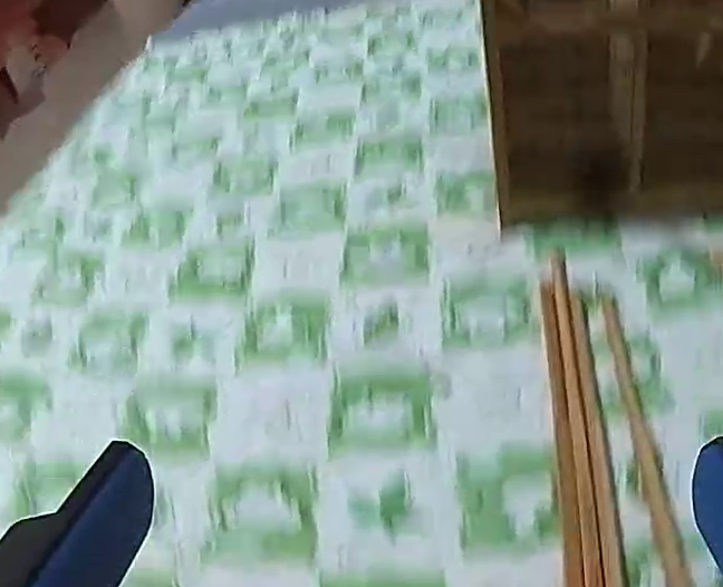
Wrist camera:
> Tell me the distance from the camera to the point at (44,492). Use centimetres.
26.3 centimeters
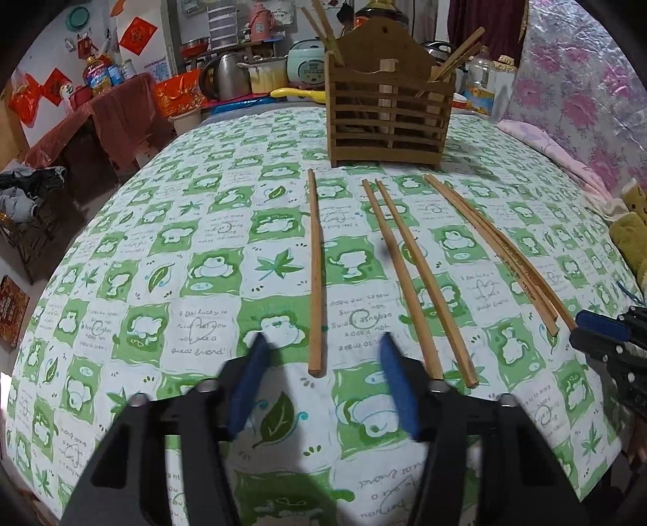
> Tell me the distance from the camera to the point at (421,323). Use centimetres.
13.3 centimeters
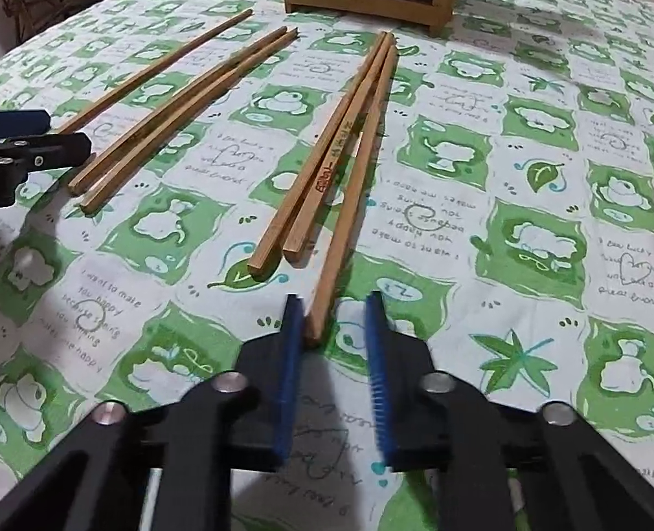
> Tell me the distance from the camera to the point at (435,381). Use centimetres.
7.6 centimeters
